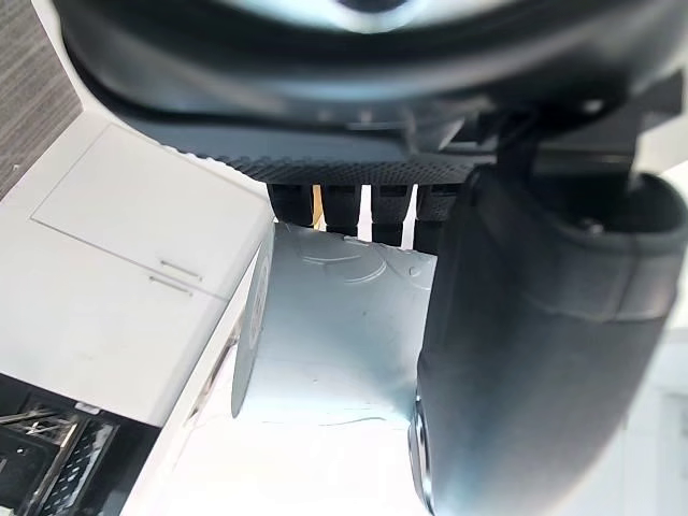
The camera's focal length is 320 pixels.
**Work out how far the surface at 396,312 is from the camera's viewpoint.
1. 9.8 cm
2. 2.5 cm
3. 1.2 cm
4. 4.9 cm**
1. 9.8 cm

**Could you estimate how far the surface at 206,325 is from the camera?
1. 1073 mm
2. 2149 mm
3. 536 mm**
1. 1073 mm

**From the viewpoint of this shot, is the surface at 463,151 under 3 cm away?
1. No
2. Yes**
1. No

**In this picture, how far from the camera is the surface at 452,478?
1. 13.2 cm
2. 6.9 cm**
2. 6.9 cm

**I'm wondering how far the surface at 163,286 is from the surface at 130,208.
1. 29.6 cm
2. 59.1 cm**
1. 29.6 cm

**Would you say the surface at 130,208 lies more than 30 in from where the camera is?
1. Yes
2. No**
1. Yes

